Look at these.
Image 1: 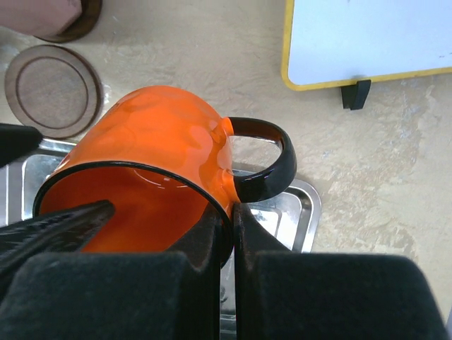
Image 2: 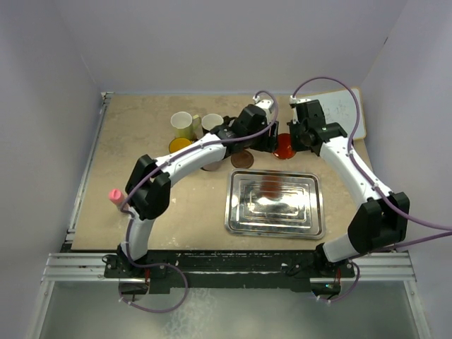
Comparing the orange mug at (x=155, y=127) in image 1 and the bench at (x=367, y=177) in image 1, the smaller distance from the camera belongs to the orange mug.
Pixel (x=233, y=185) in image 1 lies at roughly 0.117 m from the camera.
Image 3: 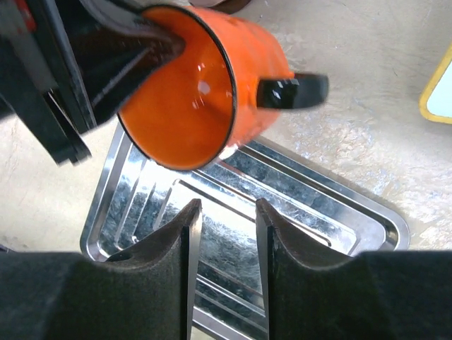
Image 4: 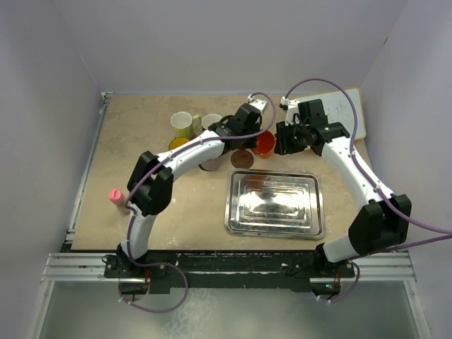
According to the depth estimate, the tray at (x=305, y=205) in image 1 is 0.323 m from the camera.
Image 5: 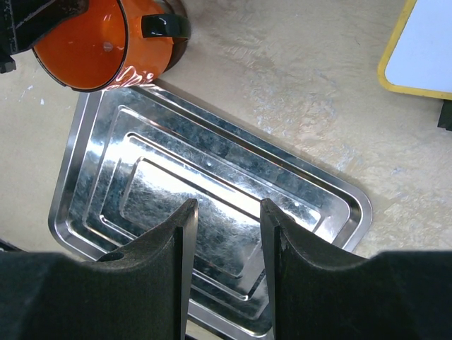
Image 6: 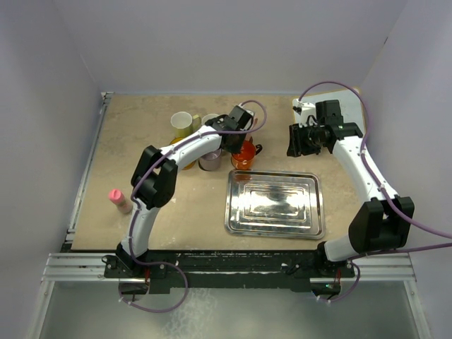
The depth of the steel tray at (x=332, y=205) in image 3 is 0.306 m.
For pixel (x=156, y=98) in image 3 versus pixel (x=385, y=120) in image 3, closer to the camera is pixel (x=156, y=98) in image 3.
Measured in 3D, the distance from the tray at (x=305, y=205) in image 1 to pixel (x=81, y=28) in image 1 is 0.296 m.
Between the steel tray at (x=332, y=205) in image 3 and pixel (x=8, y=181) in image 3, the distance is 0.441 m.
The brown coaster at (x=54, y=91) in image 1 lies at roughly 0.273 m from the camera.
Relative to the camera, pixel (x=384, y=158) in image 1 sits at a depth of 0.320 m.
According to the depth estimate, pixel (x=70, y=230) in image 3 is 0.390 m from the camera.
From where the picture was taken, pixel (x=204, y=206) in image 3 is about 0.338 m away.
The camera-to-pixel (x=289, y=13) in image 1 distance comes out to 0.219 m.
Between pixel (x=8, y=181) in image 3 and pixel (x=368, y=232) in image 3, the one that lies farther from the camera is pixel (x=8, y=181) in image 3.
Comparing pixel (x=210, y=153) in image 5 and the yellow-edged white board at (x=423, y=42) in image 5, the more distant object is pixel (x=210, y=153) in image 5.
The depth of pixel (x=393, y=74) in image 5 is 0.226 m.
